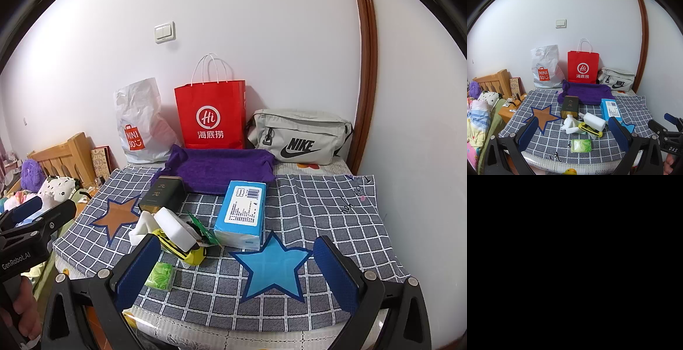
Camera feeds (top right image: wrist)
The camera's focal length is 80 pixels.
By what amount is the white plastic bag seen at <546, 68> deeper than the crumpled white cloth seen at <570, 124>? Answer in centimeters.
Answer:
20.6 cm farther.
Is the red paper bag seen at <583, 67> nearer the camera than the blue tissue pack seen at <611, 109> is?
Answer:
No.
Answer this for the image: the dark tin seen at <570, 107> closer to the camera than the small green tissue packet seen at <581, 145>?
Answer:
No.
